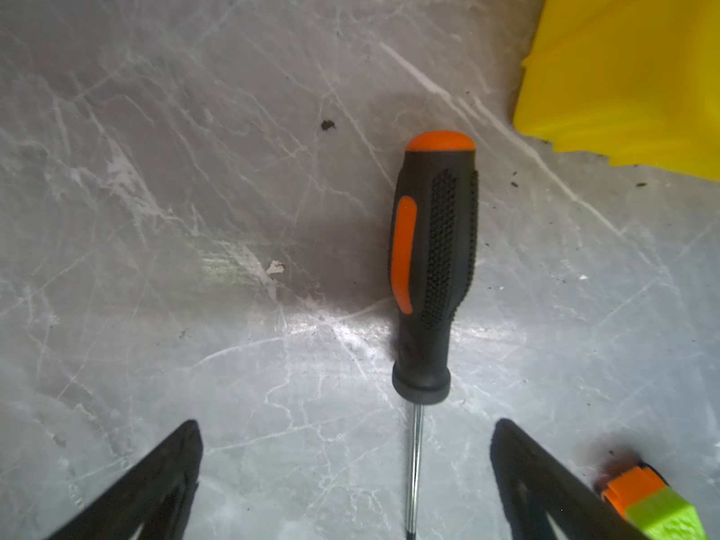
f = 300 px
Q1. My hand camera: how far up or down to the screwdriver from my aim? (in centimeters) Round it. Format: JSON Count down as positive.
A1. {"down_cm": -5}

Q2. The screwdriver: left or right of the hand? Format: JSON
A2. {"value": "right"}

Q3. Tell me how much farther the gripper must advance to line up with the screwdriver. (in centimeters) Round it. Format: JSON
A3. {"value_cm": 3}

